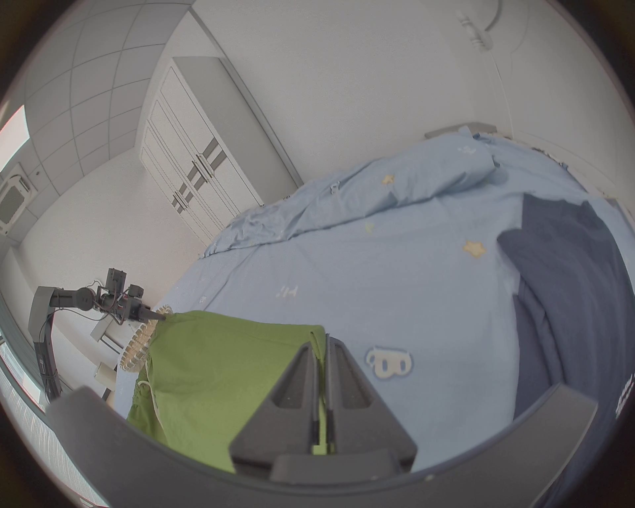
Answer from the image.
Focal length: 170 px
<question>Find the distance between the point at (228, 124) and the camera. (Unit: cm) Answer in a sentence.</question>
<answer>The range from the camera to the point at (228, 124) is 102.9 cm.</answer>
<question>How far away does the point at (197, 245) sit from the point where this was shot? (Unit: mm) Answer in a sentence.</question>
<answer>Seen from the camera, the point at (197, 245) lies at a depth of 2194 mm.</answer>
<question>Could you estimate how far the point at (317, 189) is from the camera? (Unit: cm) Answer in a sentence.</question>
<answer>Looking through the camera, the point at (317, 189) is about 59.7 cm away.</answer>
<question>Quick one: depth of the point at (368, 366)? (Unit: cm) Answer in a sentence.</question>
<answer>Seen from the camera, the point at (368, 366) lies at a depth of 16.4 cm.</answer>
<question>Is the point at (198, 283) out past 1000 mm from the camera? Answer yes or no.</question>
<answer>no</answer>
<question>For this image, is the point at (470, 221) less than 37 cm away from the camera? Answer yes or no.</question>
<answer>yes</answer>
